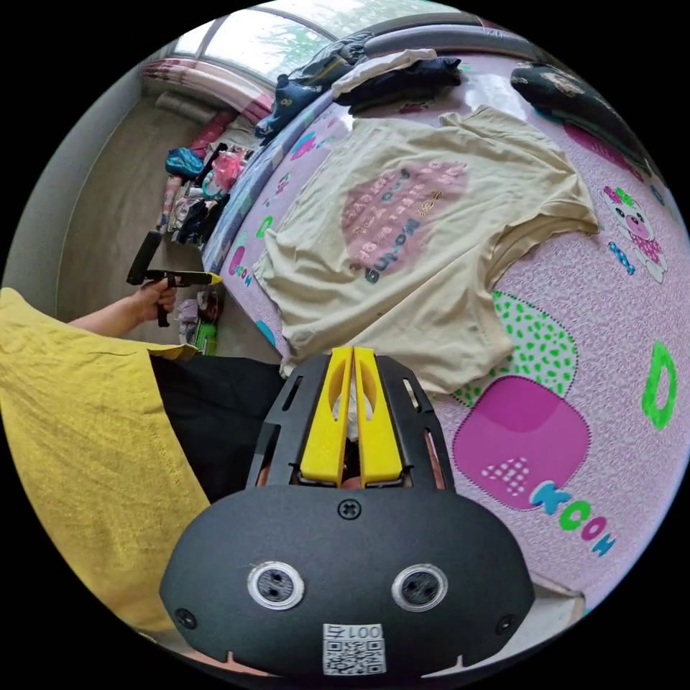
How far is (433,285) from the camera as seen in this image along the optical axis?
21.7 cm

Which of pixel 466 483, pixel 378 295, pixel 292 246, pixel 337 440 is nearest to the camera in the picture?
pixel 337 440

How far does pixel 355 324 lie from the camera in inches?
11.31

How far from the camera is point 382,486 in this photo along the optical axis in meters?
0.058

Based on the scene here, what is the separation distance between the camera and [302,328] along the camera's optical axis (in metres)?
0.328

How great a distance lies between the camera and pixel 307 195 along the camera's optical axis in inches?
17.00

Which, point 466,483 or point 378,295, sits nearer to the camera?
point 466,483

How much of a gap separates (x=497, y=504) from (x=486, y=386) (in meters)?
0.140

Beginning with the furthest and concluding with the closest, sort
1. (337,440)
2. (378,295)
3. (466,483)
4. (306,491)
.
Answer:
(378,295) > (466,483) > (337,440) > (306,491)

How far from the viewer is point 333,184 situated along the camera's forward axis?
0.370 meters

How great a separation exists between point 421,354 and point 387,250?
164 mm

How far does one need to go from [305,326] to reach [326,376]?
0.242 metres

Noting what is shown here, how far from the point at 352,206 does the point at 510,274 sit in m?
0.293

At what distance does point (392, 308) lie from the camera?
261 mm

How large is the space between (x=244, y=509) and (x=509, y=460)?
9.48 inches

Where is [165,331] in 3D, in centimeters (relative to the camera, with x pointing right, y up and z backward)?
(-284.8, 30.0, -240.5)

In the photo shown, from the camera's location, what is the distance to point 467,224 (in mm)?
204

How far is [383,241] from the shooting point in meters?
0.280

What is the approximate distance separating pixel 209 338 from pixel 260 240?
2745 mm

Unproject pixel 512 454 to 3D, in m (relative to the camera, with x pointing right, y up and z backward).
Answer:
(0.175, -0.109, -0.151)

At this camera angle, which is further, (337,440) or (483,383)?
(483,383)

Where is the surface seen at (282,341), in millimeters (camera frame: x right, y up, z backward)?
(-137, 21, -410)

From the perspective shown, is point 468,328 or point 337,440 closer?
point 337,440
